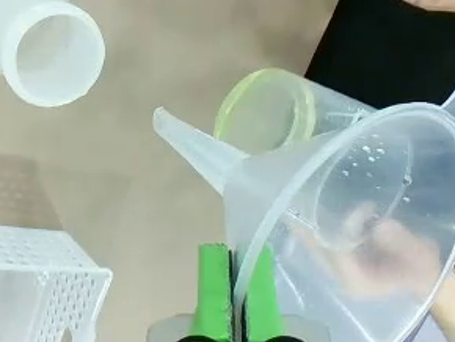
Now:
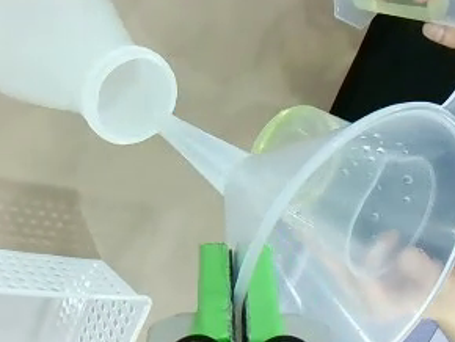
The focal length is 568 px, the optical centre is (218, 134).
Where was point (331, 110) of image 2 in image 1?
[306, 74]
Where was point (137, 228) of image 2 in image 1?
[102, 198]
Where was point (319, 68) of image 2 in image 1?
[293, 30]
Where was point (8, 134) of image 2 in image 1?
out of view
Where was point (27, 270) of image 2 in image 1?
out of view
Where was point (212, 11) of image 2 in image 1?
out of view
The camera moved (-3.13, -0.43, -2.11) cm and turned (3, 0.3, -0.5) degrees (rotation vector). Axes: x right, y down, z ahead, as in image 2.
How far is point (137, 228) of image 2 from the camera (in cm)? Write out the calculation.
In image 1: (102, 198)
Lens distortion: small
Without the rotation = (102, 198) rotated by (-3, -0.3, 0.5) degrees = (97, 227)
Parallax in x = 97 − 137 = -40 px
Pixels from centre = 97 − 218 = -121 px
Depth = (focal length × move right − pixels from centre × move ahead) / parallax = (568 × (-3.13) − (-121) × (-2.11)) / (-40) = (-1777.84 − 255.31) / (-40) = -2033.15 / (-40) = 50.8 cm
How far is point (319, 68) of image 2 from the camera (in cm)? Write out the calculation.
In image 1: (293, 30)
Lens distortion: small
Without the rotation = (293, 30) rotated by (-3, -0.3, 0.5) degrees = (290, 61)
Parallax in x = 290 − 319 = -29 px
Pixels from centre = 290 − 218 = 72 px
Depth = (focal length × move right − pixels from centre × move ahead) / parallax = (568 × (-3.13) − 72 × (-2.11)) / (-29) = (-1777.84 − (-151.92)) / (-29) = -1625.92 / (-29) = 56.1 cm
